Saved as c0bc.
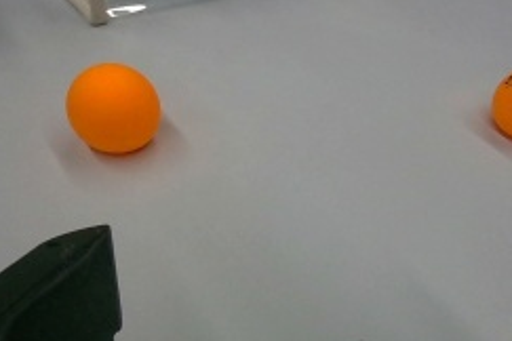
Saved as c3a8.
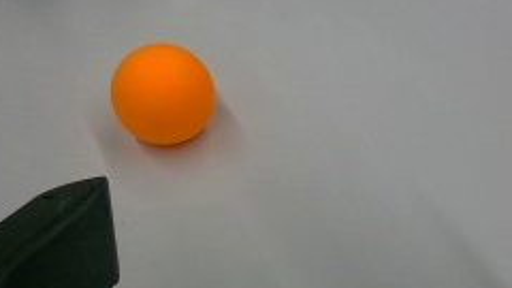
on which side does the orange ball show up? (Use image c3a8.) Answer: left
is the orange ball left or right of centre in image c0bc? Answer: left
